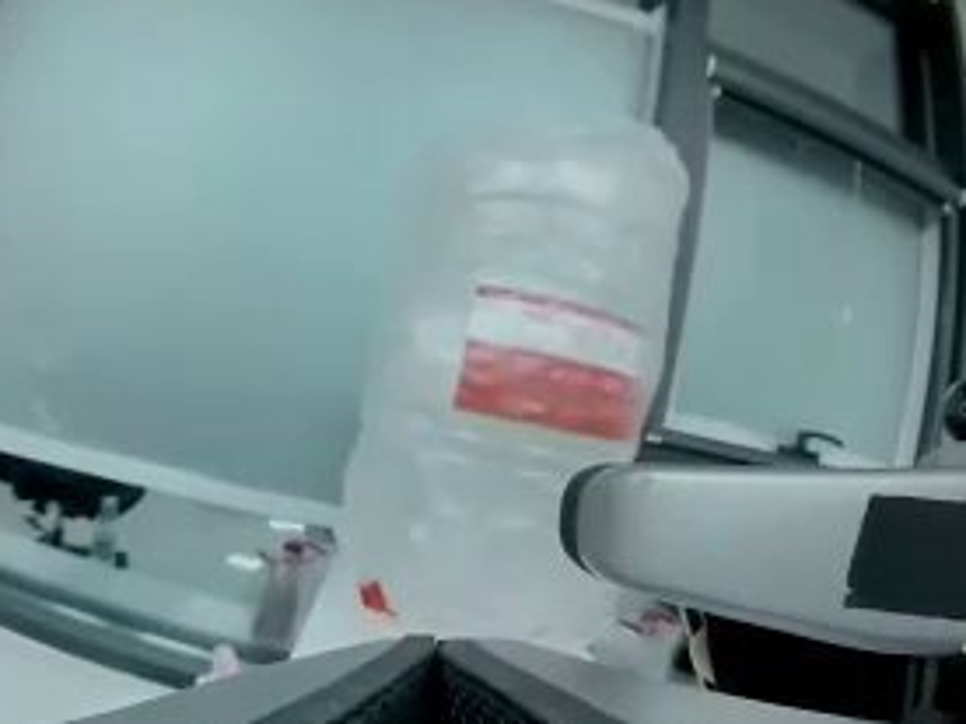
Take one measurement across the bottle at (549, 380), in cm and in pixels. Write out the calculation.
True span ≈ 23.9 cm
Opposite edges: (375, 346), (650, 401)
Span in the image = √((650 - 375)² + (401 - 346)²) = 280 px
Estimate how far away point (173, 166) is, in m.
0.975
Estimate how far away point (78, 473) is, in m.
1.046
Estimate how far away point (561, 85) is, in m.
1.007
